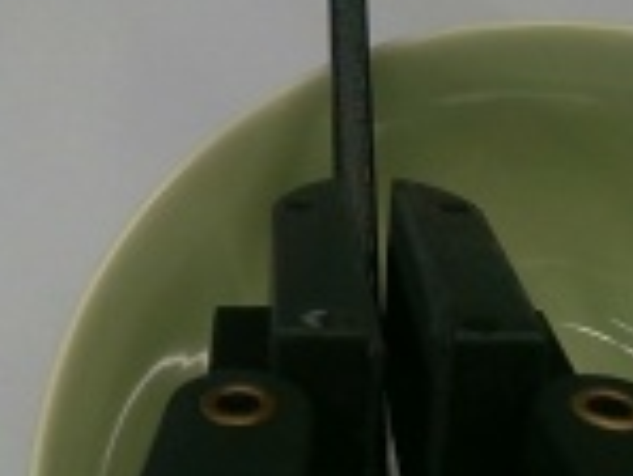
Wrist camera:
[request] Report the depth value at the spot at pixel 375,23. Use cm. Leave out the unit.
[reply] 23.8
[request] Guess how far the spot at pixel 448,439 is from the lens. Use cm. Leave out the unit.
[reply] 7.5
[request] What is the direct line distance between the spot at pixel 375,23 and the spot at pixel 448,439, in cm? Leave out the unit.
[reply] 17.8
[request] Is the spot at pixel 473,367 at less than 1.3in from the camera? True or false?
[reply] False
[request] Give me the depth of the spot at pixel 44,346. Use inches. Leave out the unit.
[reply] 8.1
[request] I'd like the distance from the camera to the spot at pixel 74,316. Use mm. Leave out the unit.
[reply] 126
